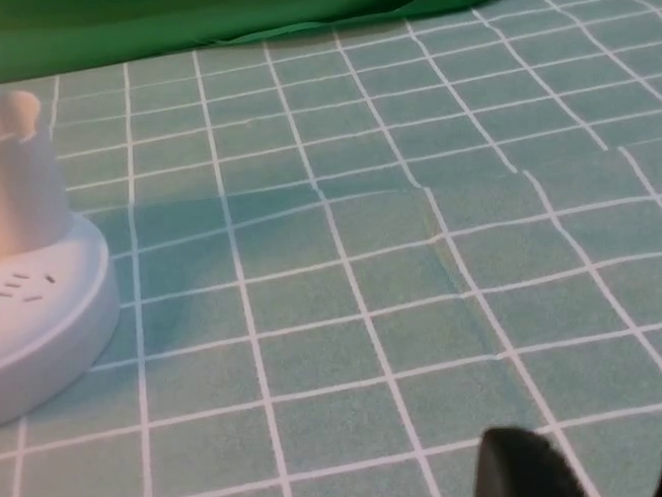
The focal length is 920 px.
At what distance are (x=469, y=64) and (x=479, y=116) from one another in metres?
0.066

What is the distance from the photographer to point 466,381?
0.351 meters

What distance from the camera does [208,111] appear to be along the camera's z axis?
553 mm

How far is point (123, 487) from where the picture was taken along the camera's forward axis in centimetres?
32.0

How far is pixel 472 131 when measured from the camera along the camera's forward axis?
0.504m

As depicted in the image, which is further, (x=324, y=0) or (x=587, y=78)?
(x=324, y=0)

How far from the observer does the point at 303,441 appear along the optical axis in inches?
13.07

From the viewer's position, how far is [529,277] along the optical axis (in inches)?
15.68

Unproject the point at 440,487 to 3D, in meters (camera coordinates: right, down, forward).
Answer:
(0.036, 0.080, 0.312)

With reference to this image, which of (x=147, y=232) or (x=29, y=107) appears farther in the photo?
(x=147, y=232)

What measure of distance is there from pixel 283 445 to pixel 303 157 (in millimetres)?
205

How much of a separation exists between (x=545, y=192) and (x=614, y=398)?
0.447 ft

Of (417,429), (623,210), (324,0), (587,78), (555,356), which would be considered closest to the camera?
(417,429)

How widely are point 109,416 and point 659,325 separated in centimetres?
21.5

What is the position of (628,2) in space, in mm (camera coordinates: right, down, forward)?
(193, -161, 625)

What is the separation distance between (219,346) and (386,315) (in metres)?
0.070

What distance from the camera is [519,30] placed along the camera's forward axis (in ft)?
1.977

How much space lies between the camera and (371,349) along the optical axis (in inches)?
14.53

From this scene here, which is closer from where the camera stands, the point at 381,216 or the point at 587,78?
the point at 381,216

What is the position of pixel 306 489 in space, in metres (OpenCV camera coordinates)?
(-0.008, 0.082, 0.314)

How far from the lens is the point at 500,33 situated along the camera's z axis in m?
0.603

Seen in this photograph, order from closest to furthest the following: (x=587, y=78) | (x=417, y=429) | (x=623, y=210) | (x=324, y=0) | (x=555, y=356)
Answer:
1. (x=417, y=429)
2. (x=555, y=356)
3. (x=623, y=210)
4. (x=587, y=78)
5. (x=324, y=0)
